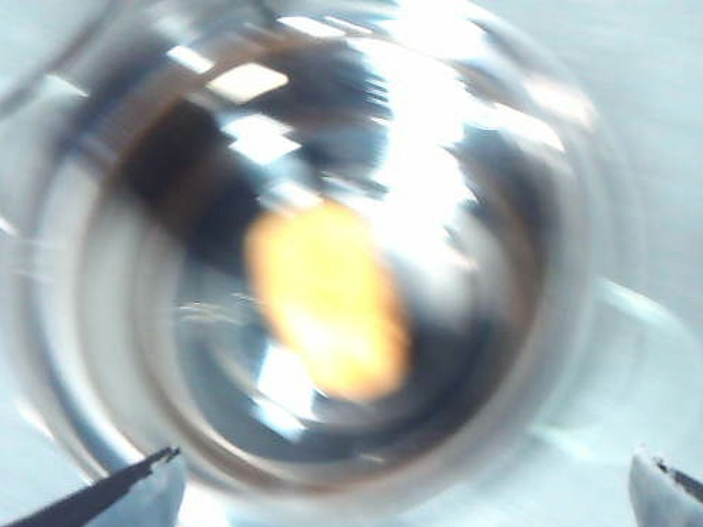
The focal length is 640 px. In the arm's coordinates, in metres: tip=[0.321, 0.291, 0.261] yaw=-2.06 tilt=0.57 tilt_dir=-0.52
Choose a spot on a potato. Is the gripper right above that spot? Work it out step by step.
Potato: pixel (330, 299)
Going straight down, the gripper lands at: (409, 468)
Error right in the picture ≈ -0.035 m
Error up in the picture ≈ 0.070 m
Picture right, in the arm's axes = (cos(yaw), sin(yaw)) = (cos(-2.06), sin(-2.06)) = (-0.470, -0.883)
Picture up, in the arm's axes = (-sin(yaw), cos(yaw)) = (0.883, -0.470)
Move = error right × picture right + error up × picture up = -0.035 × (-0.470, -0.883) + 0.070 × (0.883, -0.470) = (0.078, -0.002) m
Goal = tip + move = (0.321, 0.291) + (0.078, -0.002) = (0.399, 0.289) m
Distance to move = √(0.078² + (-0.002)²) = 0.078 m
Lined up (within 0.02 m)? 0.078 ≥ 0.02, so no
